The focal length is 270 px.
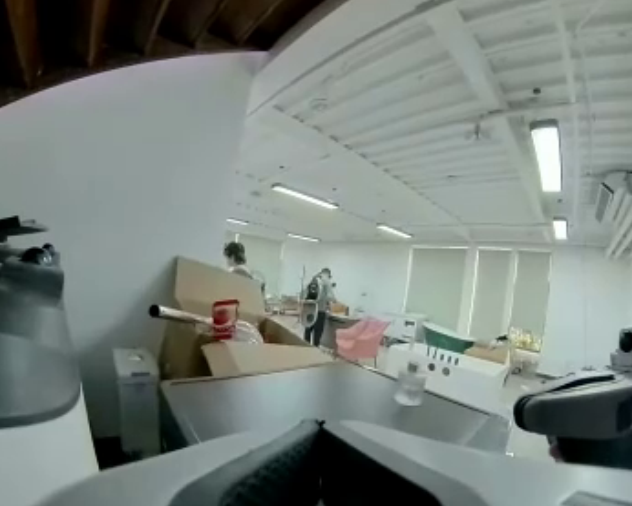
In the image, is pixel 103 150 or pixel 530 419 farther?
pixel 103 150

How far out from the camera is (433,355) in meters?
3.29

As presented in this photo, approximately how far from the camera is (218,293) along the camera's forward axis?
1.46 meters

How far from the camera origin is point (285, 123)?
2.61 m

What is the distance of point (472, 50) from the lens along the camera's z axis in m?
1.33

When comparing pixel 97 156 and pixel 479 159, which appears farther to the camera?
pixel 479 159

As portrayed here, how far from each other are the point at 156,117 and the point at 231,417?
1.49 meters

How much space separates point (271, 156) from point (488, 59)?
2.67m

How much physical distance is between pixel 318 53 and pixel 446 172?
2.46 m

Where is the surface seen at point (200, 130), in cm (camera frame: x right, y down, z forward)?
(-65.5, -71.1, 147.4)

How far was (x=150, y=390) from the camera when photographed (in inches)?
33.48

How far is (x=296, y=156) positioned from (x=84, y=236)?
2768 millimetres

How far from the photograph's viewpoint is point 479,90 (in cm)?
154.7

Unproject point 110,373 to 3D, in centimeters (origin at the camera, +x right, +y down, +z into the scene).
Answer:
(-107.9, 60.1, 115.5)

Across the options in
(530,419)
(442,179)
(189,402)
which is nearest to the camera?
(530,419)

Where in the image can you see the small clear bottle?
[410,373]

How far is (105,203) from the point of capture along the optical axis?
1.15 meters

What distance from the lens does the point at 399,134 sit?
2.68 m

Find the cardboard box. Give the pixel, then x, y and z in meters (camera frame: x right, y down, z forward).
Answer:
(221, 329), at (-0.332, 0.265, 0.915)
